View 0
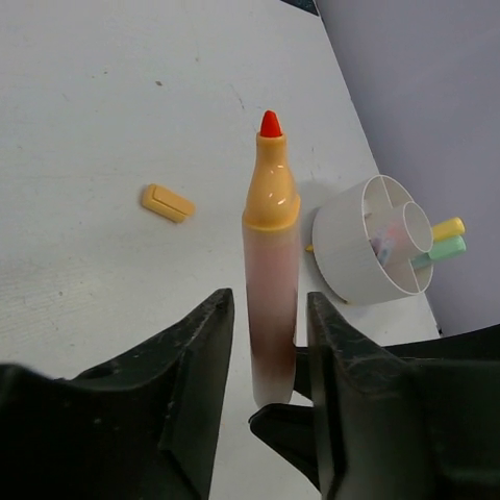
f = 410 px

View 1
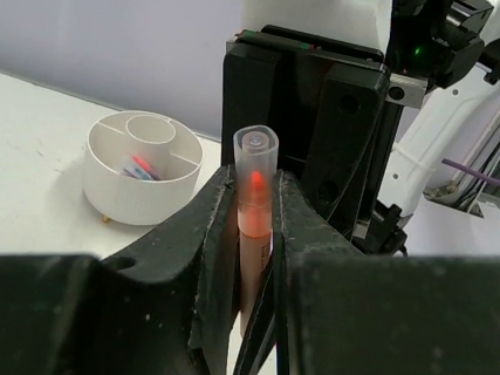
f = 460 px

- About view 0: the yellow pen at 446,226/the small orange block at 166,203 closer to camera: small orange block
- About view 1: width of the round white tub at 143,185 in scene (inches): 5.4
